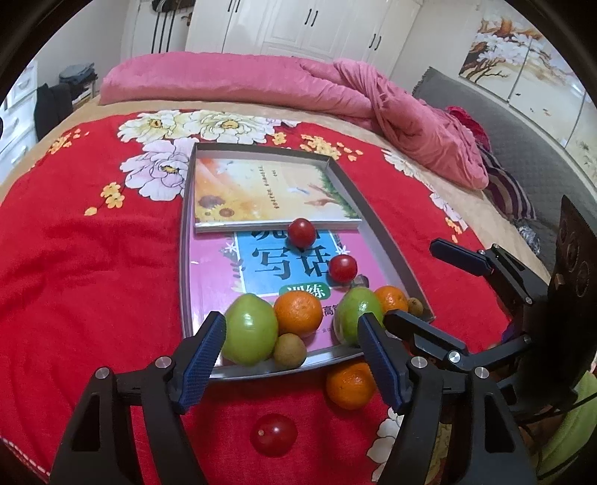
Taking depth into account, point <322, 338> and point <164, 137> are 374 mm apart.
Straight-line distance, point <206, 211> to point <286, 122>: 337 mm.
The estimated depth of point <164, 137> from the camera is 300 mm.
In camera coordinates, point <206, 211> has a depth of 225 mm.
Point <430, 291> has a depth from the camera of 264 mm.
